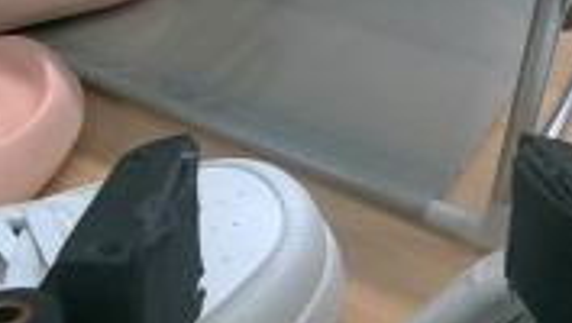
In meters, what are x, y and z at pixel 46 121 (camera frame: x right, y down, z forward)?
(-0.104, -0.018, 0.307)

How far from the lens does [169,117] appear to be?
363 mm

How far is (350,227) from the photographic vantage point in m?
0.30

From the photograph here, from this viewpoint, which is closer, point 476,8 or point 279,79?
point 279,79

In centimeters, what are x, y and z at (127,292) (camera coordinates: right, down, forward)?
(-1.6, 1.3, 7.2)

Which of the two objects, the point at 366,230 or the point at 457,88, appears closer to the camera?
the point at 366,230

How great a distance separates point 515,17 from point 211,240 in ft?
0.94

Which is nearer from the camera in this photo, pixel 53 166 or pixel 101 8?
pixel 53 166

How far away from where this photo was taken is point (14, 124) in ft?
1.01

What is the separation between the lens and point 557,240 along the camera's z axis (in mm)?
86

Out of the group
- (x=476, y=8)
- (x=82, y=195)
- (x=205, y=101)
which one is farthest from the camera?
(x=476, y=8)

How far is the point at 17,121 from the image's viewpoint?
310mm

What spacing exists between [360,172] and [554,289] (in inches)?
9.05

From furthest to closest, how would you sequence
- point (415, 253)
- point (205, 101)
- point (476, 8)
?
point (476, 8) > point (205, 101) > point (415, 253)

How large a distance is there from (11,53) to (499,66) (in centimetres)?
25.6

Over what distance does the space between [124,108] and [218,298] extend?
18.9 cm

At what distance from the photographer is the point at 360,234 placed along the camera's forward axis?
0.976 feet

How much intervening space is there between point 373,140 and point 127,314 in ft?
0.90

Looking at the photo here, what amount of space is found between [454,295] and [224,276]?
0.266 feet

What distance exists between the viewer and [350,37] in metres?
0.41

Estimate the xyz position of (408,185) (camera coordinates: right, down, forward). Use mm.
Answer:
(55, 11, 315)

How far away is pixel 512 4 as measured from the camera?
17.28 inches

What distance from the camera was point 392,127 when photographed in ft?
1.14
